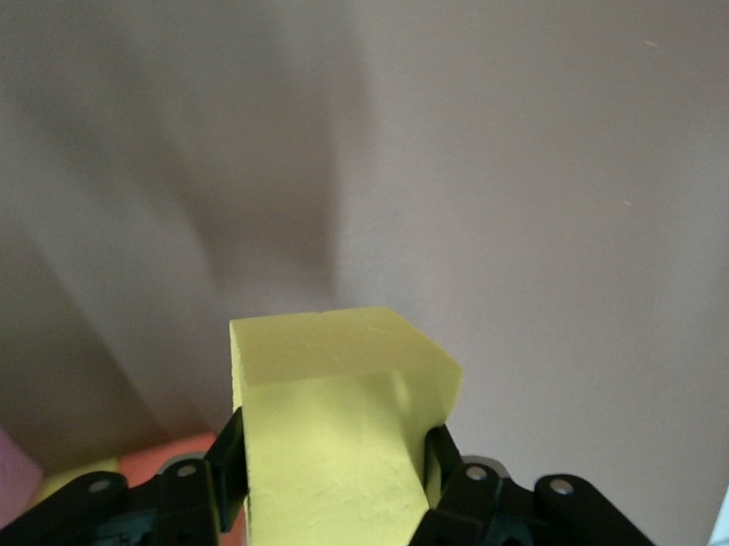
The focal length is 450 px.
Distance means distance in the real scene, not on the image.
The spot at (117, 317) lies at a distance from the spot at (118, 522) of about 152 mm.
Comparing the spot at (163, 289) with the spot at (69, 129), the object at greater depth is the spot at (163, 289).
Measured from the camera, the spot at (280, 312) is 247 mm away.
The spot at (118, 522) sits 102 mm from the camera.
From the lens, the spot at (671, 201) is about 256 mm away.
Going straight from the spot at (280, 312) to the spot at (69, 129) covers 128 mm.
